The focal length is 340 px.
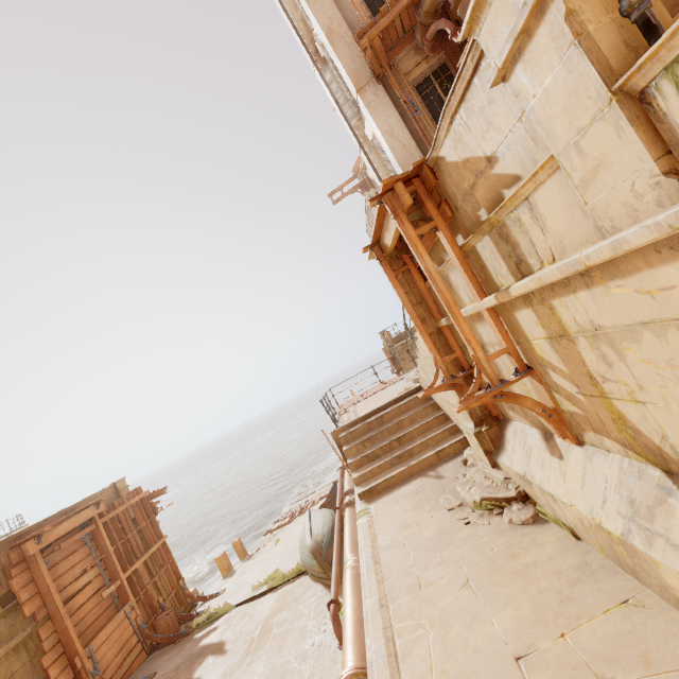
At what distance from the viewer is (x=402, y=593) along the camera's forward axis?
14.5 ft

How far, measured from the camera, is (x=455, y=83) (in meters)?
2.73

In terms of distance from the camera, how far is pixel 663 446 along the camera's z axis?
2.58m

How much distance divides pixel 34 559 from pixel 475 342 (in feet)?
38.7

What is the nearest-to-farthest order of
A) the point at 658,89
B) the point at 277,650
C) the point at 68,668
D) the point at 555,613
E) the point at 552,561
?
the point at 658,89 → the point at 555,613 → the point at 552,561 → the point at 277,650 → the point at 68,668

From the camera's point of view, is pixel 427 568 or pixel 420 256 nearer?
pixel 420 256

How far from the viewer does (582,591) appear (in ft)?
10.6

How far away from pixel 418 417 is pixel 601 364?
6.84 metres

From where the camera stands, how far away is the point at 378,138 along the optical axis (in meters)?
10.4

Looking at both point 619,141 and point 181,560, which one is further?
point 181,560

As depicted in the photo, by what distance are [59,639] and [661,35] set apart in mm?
13978

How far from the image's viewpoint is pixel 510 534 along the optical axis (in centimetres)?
445

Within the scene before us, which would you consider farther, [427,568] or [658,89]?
[427,568]

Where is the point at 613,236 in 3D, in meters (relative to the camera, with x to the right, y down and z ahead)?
(1.60, -0.60, 1.98)

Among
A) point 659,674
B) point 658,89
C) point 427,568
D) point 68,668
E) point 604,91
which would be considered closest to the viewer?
point 658,89

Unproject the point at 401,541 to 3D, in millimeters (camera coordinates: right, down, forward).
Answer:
(1015, 3304, 5551)

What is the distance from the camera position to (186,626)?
10.3 meters

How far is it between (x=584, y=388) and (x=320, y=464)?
123 ft

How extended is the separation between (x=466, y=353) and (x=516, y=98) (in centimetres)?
387

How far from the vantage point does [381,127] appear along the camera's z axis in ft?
32.7

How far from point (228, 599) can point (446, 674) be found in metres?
11.2

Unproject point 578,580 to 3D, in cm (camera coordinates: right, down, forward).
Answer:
(237, 240, 337)

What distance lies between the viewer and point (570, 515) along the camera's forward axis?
3.78 metres
